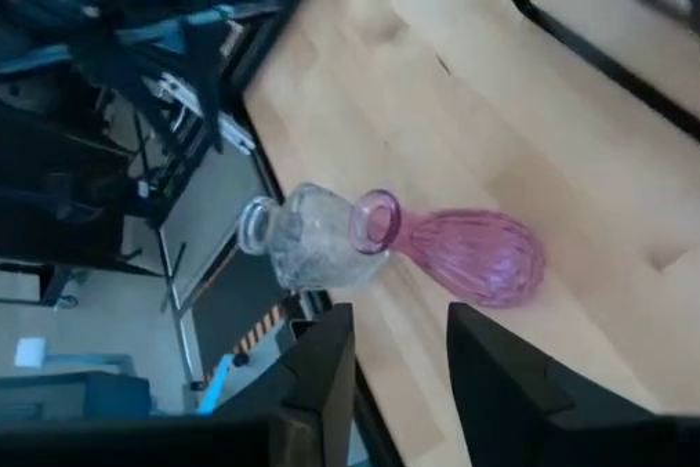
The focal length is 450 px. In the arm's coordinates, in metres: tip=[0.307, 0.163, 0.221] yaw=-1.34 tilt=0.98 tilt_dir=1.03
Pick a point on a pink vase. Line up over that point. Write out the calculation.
Pink vase: at (461, 259)
Going straight down, the gripper lands at: (664, 345)
Error right in the image: about -0.078 m
Error up in the image: about 0.050 m
Image right, in the arm's axes = (cos(yaw), sin(yaw)) = (cos(-1.34), sin(-1.34)) = (0.229, -0.973)
Image up, in the arm's axes = (-sin(yaw), cos(yaw)) = (0.973, 0.229)
Move = error right * image right + error up * image up = -0.078 * (0.229, -0.973) + 0.050 * (0.973, 0.229) = (0.031, 0.087) m
Goal = tip + move = (0.307, 0.163) + (0.031, 0.087) = (0.338, 0.250) m
Distance to move = sqrt(0.031^2 + 0.087^2) = 0.092 m
Lined up to begin with (within 0.02 m)? 0.092 >= 0.02, so no
